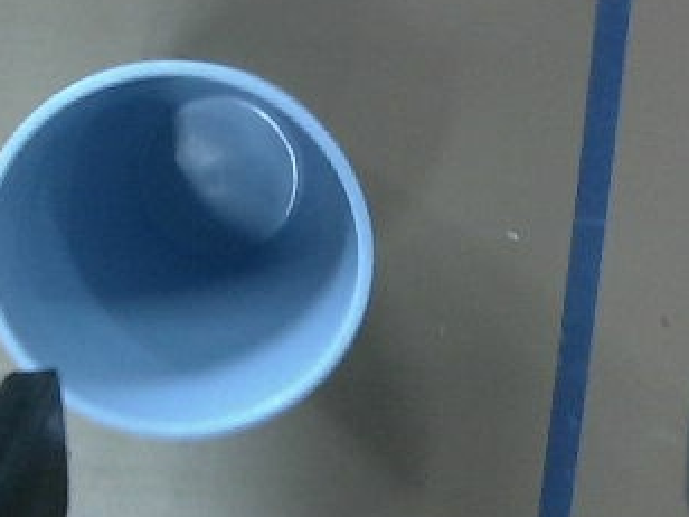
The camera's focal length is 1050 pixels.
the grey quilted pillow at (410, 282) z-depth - No grey quilted pillow in view.
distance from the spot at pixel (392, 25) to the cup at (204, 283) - 91 millimeters.
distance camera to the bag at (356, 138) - Not visible.
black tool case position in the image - Black tool case not visible.
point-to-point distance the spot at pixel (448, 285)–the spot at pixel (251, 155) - 71 millimeters.
